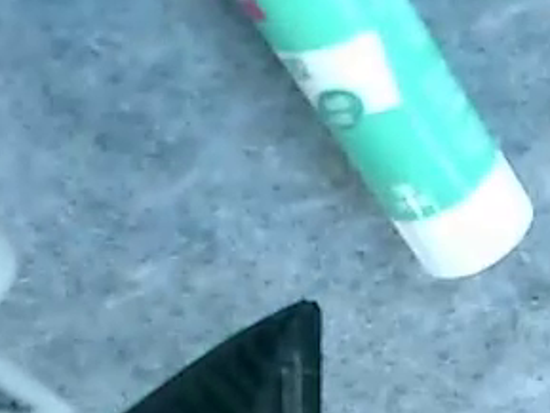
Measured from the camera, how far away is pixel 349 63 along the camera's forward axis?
112 mm

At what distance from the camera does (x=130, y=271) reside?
0.524 feet

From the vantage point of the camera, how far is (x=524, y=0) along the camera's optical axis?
0.121 metres

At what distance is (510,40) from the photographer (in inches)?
4.89

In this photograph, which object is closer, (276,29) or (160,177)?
(276,29)

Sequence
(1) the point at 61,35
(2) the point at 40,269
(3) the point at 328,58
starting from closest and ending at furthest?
(3) the point at 328,58
(1) the point at 61,35
(2) the point at 40,269

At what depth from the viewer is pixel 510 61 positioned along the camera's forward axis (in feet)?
0.414

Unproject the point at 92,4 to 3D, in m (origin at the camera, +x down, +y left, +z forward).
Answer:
(-0.030, 0.027, 0.132)

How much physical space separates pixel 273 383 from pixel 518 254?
0.179ft

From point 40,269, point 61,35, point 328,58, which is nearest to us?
point 328,58

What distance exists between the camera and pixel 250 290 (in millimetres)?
158

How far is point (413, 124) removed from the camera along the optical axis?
0.117m

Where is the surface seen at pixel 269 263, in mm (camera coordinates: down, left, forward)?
(10, 1, 154)

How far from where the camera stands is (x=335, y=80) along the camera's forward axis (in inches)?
4.51

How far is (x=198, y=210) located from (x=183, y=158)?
10mm

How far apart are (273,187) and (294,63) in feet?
0.109

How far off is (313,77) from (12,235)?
0.230ft

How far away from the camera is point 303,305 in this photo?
123 mm

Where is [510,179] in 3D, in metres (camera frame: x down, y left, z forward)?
(-0.004, -0.036, 0.130)

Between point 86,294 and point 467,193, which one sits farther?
point 86,294

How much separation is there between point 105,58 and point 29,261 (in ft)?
0.147

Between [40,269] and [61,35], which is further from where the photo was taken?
[40,269]

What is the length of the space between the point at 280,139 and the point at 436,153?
0.030 m
